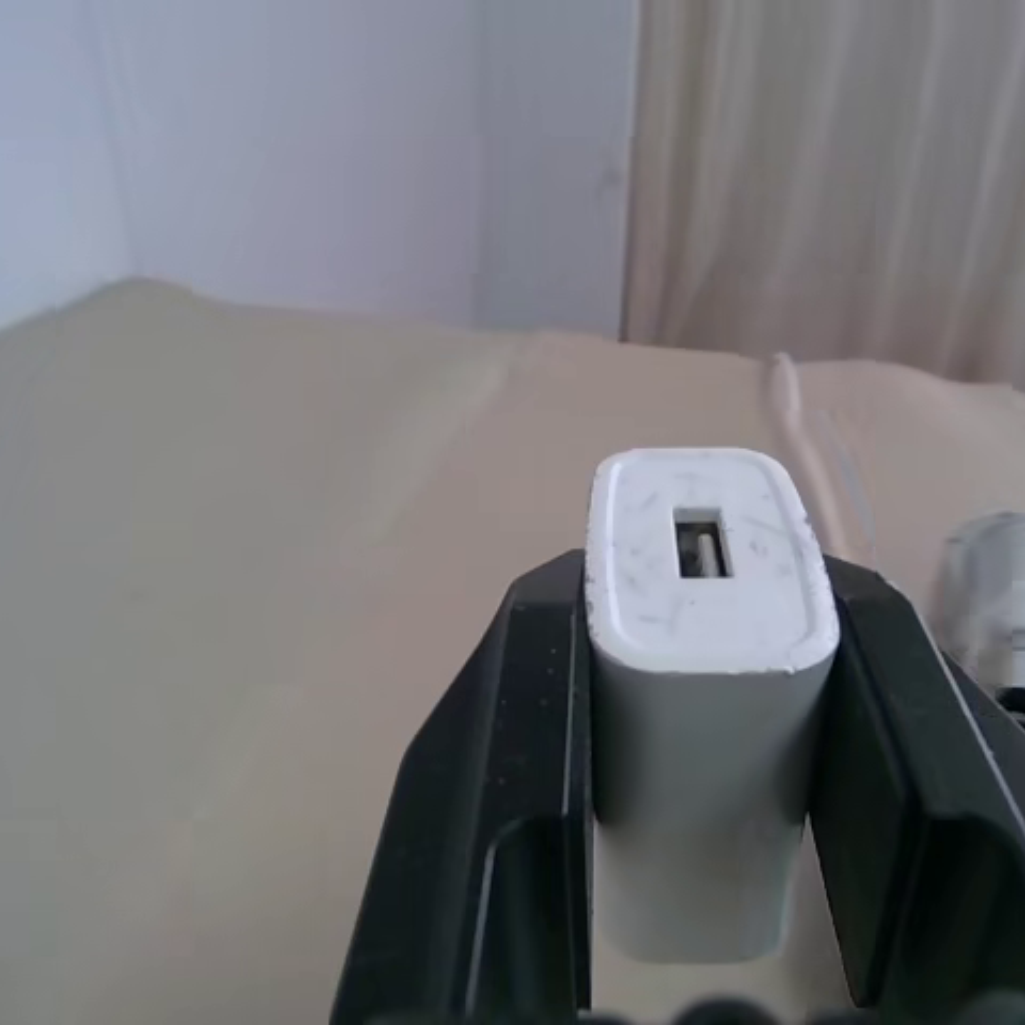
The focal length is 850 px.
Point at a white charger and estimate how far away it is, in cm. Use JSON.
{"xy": [714, 624], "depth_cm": 7.2}
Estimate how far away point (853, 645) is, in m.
0.074
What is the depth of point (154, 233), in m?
0.837
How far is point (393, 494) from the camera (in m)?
0.493
